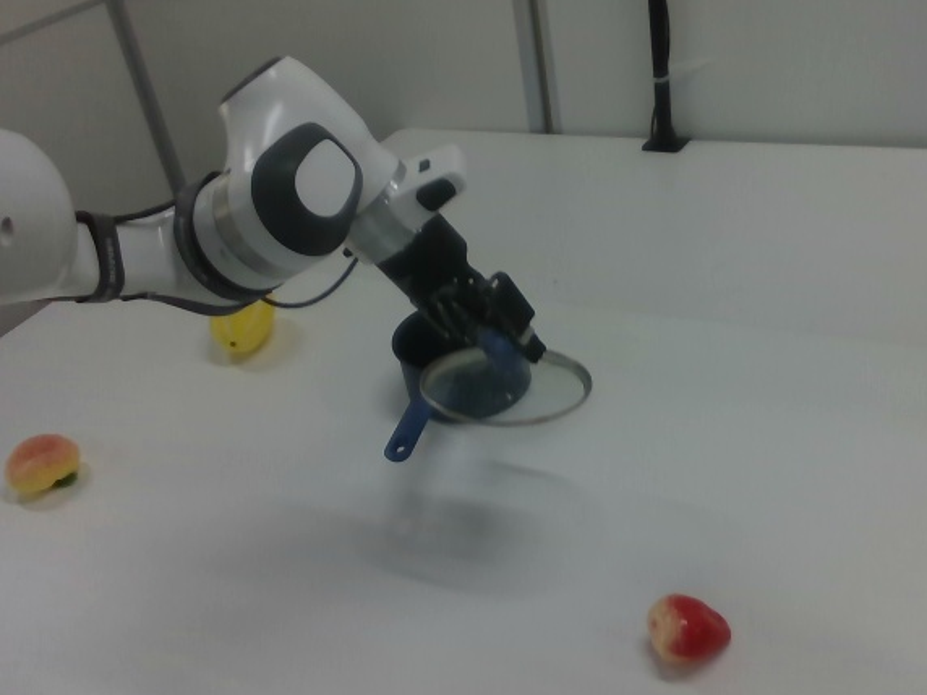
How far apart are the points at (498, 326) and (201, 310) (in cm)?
26.1
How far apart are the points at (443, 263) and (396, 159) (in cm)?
9.8
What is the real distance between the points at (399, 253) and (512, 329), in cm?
12.3
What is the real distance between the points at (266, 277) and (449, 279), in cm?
17.0
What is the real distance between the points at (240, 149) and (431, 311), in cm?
27.7
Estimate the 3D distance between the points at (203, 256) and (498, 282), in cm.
24.9
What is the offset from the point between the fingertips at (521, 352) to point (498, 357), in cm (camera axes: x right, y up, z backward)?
-2.3, -0.5, -1.8
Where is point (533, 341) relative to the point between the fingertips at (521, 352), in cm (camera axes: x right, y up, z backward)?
1.2, 1.1, 4.2
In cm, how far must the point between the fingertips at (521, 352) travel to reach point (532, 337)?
4.6
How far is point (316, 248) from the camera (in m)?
0.747
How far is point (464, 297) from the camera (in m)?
0.895
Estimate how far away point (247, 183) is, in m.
0.722
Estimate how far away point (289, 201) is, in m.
0.723
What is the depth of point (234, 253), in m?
0.747
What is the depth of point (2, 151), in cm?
55.9
